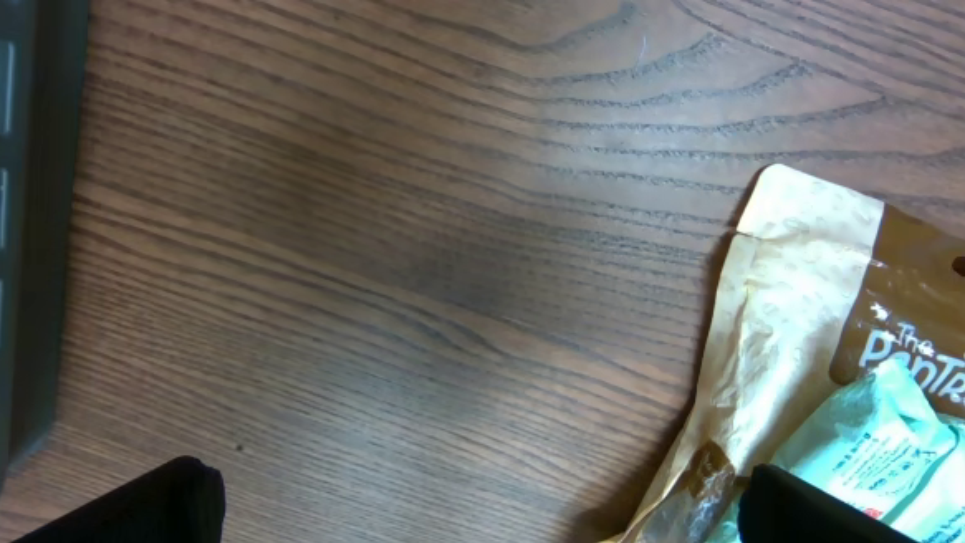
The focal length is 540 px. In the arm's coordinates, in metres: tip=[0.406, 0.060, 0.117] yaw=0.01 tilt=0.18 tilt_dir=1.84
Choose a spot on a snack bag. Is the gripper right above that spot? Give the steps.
Snack bag: pixel (853, 288)
Going straight down, the gripper lands at: (486, 298)
Error right in the picture ≈ 0.130 m
Error up in the picture ≈ 0.012 m
Picture right, in the arm's axes = (cos(yaw), sin(yaw)) = (cos(0.01), sin(0.01)) = (1.000, 0.010)
Picture up, in the arm's axes = (-sin(yaw), cos(yaw)) = (-0.010, 1.000)
Move = error right * picture right + error up * picture up = 0.130 * (1.000, 0.010) + 0.012 * (-0.010, 1.000) = (0.130, 0.013) m
Goal = tip + move = (0.406, 0.060) + (0.130, 0.013) = (0.536, 0.073) m
Length of the move = sqrt(0.130^2 + 0.013^2) = 0.131 m
Lined up (within 0.02 m)? 0.131 >= 0.02, so no
